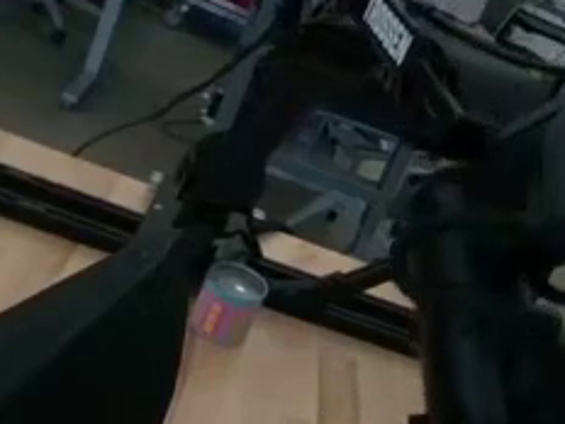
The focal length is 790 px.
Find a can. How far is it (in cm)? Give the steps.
Location: (232, 293)
Endpoints: (211, 340), (244, 267)
Size in pixels = sqrt((244 - 211)**2 + (340 - 267)**2) = 80 px
Real size ~ 8.1 cm
Distance from the camera = focal length * real size / size in pixels = 790 * 8.1 / 80 = 80.0 cm
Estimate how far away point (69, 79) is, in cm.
342.4
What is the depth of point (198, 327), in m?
0.801
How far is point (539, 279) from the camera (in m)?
0.336
